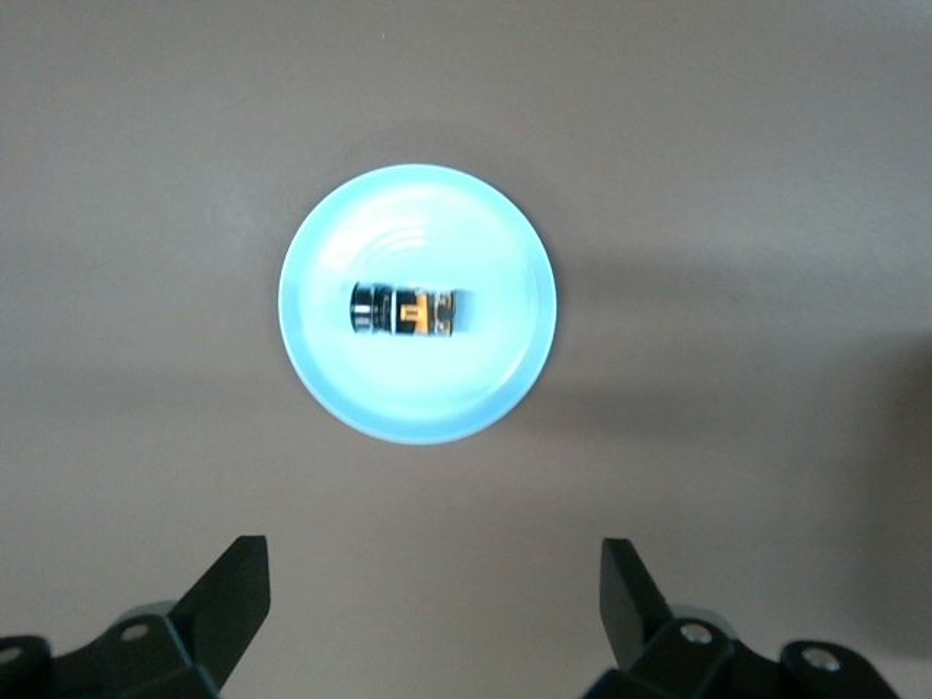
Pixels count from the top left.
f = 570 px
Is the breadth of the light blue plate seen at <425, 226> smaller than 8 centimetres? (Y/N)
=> N
